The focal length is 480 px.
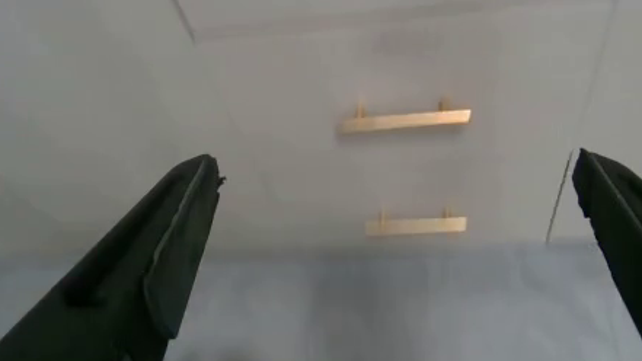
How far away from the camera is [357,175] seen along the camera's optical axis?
64.6 centimetres

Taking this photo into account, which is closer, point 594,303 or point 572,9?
point 572,9

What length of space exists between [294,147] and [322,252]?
0.301 m

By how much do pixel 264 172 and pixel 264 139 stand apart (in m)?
0.074

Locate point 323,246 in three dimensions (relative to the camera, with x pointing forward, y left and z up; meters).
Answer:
(0.842, -0.008, -0.117)

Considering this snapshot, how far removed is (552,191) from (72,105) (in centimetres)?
62.3

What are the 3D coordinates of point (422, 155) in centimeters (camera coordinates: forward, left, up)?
(59.6, -13.1, 3.2)

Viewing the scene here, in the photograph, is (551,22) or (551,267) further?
(551,267)

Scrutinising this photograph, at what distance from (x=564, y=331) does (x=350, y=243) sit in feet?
1.194

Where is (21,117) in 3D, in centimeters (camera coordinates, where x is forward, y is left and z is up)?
(61.0, 36.3, 7.7)

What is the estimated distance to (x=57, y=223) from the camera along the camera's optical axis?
840mm

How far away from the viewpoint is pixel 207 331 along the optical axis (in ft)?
2.857

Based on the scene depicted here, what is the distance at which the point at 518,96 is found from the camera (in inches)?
19.56

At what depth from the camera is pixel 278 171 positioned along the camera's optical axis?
65.5 cm

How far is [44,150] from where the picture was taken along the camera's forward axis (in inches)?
26.14

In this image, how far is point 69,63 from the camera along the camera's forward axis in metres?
0.527

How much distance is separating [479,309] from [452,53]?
45.3cm

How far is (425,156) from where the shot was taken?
23.57 inches

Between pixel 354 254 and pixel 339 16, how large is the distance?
19.43 inches

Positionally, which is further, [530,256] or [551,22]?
[530,256]

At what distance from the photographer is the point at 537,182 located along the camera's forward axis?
0.618 metres
